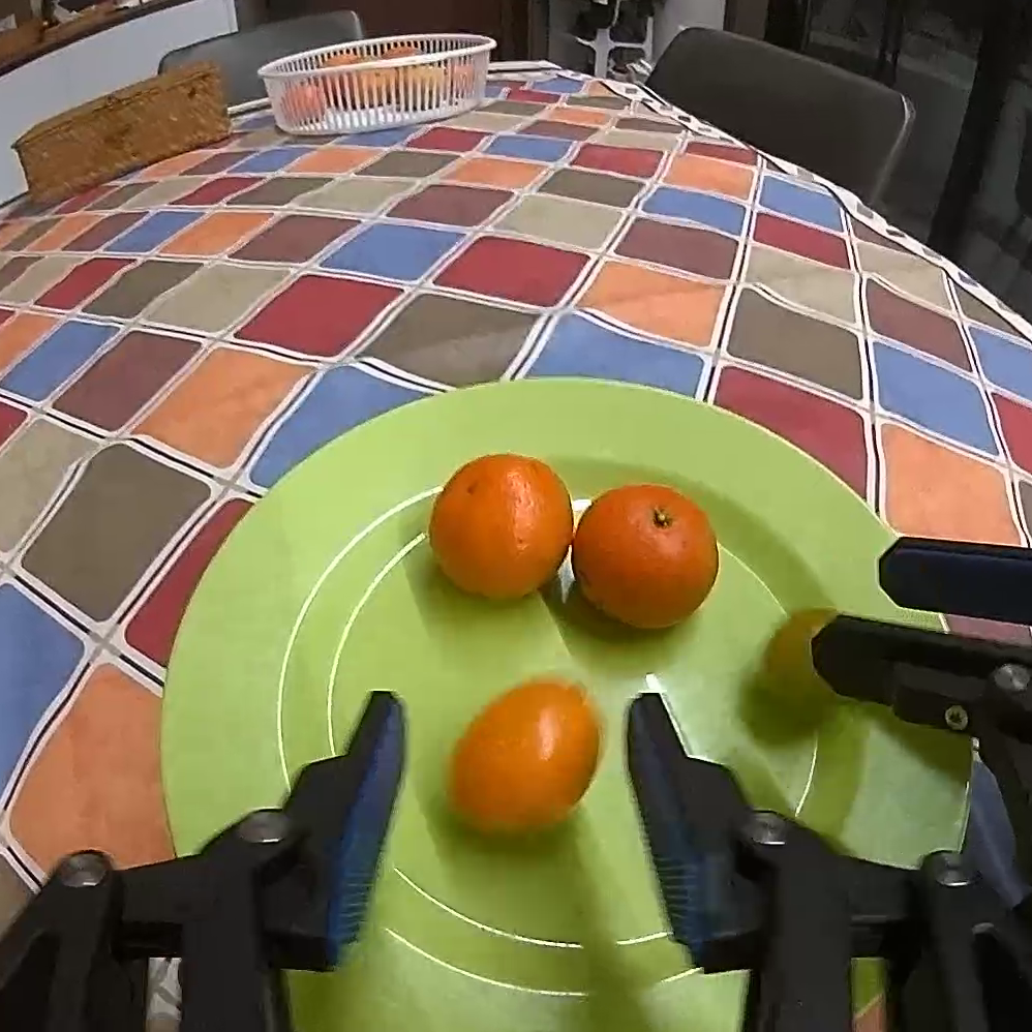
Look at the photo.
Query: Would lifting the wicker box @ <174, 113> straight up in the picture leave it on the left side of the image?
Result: yes
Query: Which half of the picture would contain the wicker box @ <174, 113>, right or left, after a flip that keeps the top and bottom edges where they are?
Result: right
